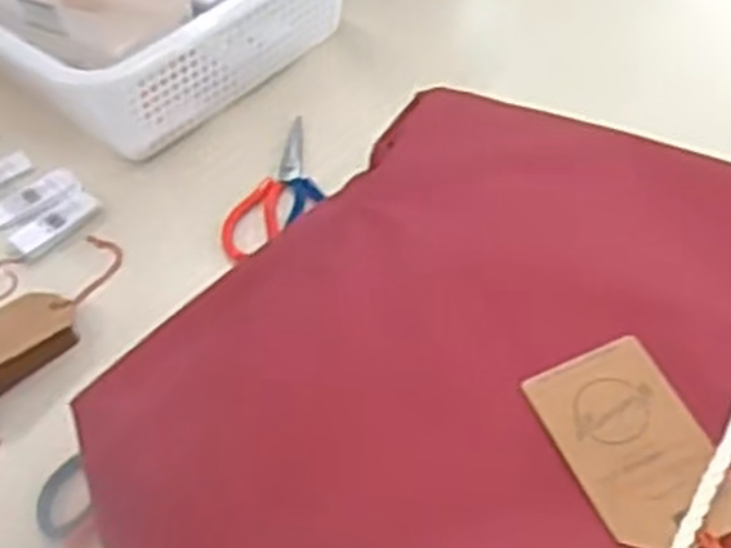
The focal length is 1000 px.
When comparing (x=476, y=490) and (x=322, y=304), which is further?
(x=322, y=304)

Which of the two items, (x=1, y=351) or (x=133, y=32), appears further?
(x=133, y=32)

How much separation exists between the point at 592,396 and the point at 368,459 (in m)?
0.104

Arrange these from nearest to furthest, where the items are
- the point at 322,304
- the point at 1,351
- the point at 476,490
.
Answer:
1. the point at 476,490
2. the point at 322,304
3. the point at 1,351

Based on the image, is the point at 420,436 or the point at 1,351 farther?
the point at 1,351

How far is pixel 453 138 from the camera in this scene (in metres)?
0.546

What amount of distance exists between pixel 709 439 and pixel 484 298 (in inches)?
4.73

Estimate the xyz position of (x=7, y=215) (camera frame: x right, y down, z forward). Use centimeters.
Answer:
(-32.7, -5.2, 92.9)

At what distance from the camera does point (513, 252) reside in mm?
489

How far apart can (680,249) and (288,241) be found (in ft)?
0.630

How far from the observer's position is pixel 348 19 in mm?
1087

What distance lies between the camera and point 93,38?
94.7cm

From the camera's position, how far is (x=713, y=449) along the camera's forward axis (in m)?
0.416

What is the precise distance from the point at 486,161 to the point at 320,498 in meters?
0.210

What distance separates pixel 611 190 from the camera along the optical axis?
0.511m

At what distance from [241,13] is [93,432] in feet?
1.878

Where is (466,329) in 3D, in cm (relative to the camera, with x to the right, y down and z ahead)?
(4.7, 2.6, 46.2)

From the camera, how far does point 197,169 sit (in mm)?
956

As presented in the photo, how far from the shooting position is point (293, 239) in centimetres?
49.6

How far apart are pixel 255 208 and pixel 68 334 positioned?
199 mm

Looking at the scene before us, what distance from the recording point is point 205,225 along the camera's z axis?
914 millimetres

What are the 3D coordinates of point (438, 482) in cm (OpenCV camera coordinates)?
(3.0, 8.6, 41.0)

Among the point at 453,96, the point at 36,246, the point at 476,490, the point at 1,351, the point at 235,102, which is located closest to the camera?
the point at 476,490
